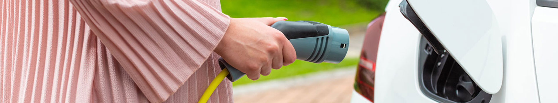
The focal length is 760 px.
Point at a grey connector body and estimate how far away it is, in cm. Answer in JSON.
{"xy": [308, 43], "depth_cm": 117.7}
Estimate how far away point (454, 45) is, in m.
1.114
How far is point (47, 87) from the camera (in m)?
1.021
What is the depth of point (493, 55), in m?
1.137
